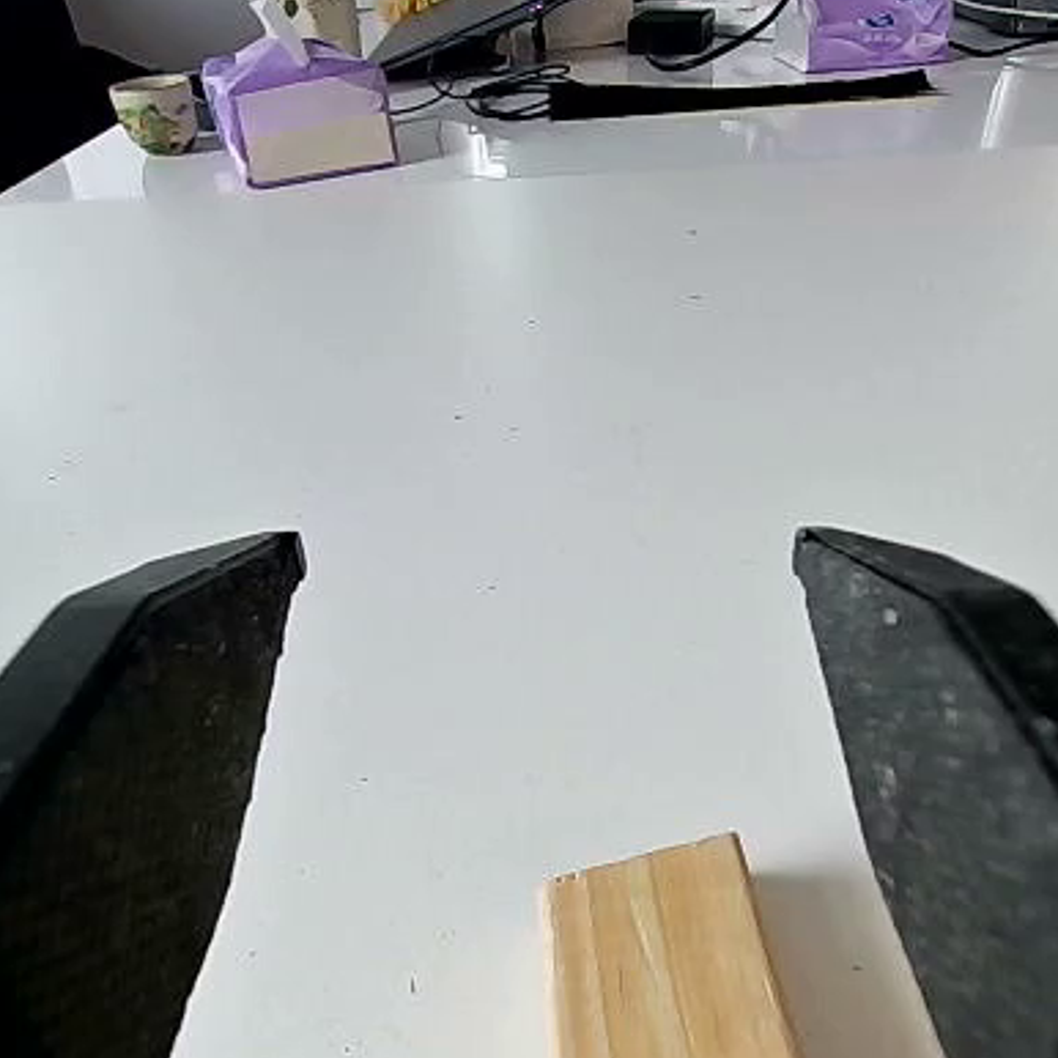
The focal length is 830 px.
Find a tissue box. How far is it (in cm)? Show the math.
Pixel: (294, 121)
Opposite edges: (215, 121), (388, 93)
Span in pixels = √((388 − 215)² + (121 − 93)²) = 175 px
Physical span ≈ 12.6 cm
Distance from the camera = focal length × physical span / span in pixels = 830 × 12.6 / 175 = 59.8 cm
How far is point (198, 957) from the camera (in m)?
0.075
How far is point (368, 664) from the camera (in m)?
0.213
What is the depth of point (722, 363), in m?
0.344
